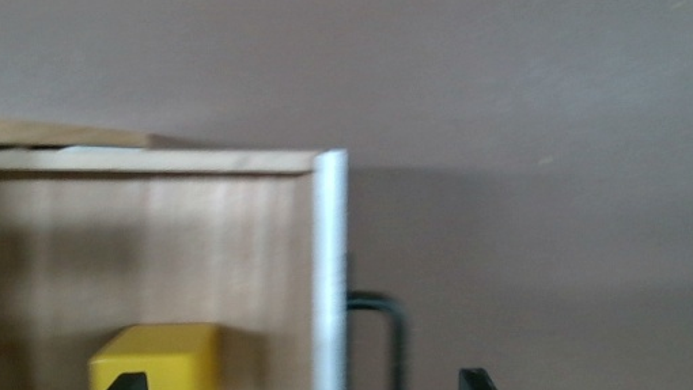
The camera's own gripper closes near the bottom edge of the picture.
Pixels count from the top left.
you're the gripper. is the block @ (161,381) less than 8 cm from your fingertips? -> nope
